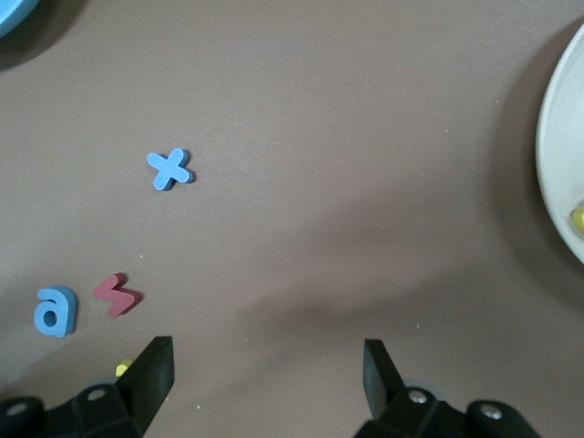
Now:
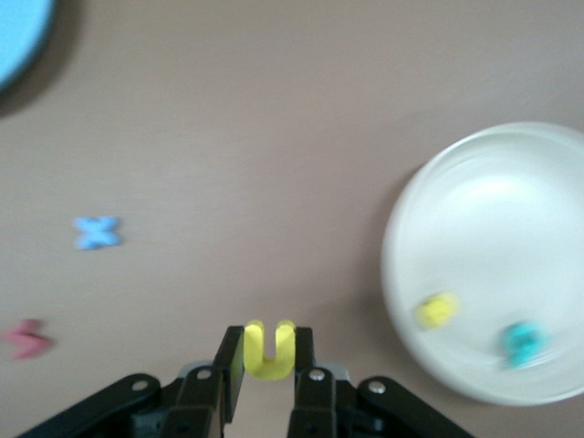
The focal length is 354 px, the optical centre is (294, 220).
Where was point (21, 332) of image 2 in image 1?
[111, 288]
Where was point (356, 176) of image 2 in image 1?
[476, 54]
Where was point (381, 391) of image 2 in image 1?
on the gripper
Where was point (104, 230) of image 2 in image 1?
[176, 166]
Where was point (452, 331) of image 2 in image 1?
out of view
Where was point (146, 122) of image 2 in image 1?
[203, 28]
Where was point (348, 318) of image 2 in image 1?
[479, 235]
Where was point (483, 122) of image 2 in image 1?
out of view
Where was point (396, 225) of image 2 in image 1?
[547, 105]
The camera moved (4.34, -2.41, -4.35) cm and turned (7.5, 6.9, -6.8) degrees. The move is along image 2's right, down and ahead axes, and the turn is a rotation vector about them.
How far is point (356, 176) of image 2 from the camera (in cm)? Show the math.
In image 1: (476, 54)
Lens distortion: small
With the camera's turn undone = (476, 54) rotated by (-7.5, -6.9, 6.8) degrees = (432, 132)
Shift in x = 432 - 356 = 76 px
Pixels from centre = 432 - 294 = 138 px
Depth = (focal length · move right - pixels from centre · move ahead) / shift = (354 · 4.34 - 138 · (-4.35)) / 76 = (1536.36 - (-600.3)) / 76 = 2136.66 / 76 = 28.1 cm
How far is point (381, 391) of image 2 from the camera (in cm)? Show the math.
In image 1: it moves with the camera, so can't triangulate
Estimated depth ≈ 10.6 cm
